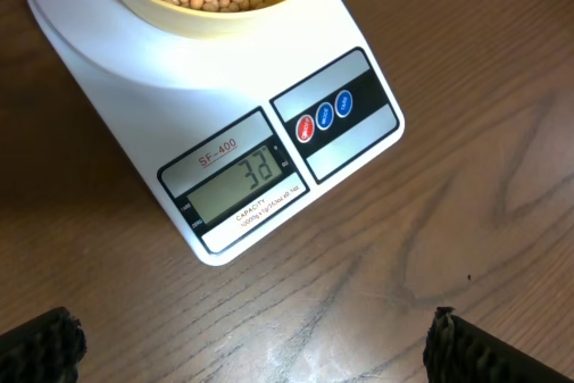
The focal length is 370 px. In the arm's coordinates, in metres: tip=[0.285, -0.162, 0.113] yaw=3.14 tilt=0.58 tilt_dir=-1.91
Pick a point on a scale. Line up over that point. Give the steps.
Scale: pixel (250, 115)
Where the gripper would land: (211, 282)
Offset right in the picture ≈ 0.017 m
Offset up in the picture ≈ 0.090 m
Picture right, in the arm's axes = (cos(yaw), sin(yaw)) = (cos(3.14), sin(3.14)) = (-1.000, 0.002)
Picture up, in the arm's axes = (-sin(yaw), cos(yaw)) = (-0.002, -1.000)
Move = offset right * picture right + offset up * picture up = 0.017 * (-1.000, 0.002) + 0.090 * (-0.002, -1.000) = (-0.017, -0.090) m
New position = tip + move = (0.285, -0.162) + (-0.017, -0.090) = (0.268, -0.252) m
Distance to move = sqrt((-0.017)^2 + (-0.090)^2) = 0.092 m
Lined up already (within 0.02 m)? 0.092 >= 0.02, so no
